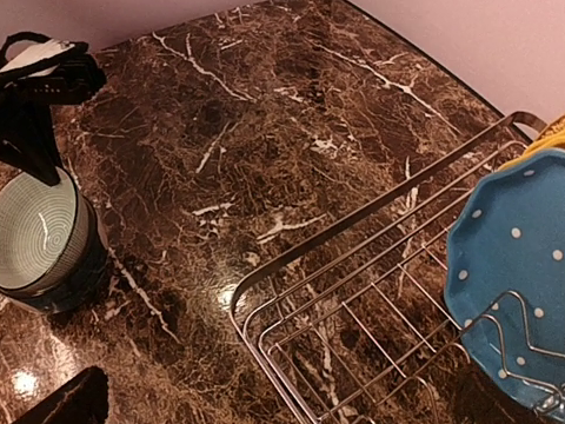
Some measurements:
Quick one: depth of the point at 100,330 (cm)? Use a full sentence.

The range from the camera to the point at 100,330 is 31.6 cm.

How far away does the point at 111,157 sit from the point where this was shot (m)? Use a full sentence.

The point at 111,157 lies at roughly 0.444 m from the camera.

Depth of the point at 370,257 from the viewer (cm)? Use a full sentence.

From where the picture was taken, the point at 370,257 is about 35.6 cm away.

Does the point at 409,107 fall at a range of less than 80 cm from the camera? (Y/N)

Y.

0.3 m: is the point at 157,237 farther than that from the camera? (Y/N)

Y.

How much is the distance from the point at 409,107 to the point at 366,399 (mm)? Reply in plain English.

Straight-line distance, the point at 409,107 to the point at 366,399: 355 mm.

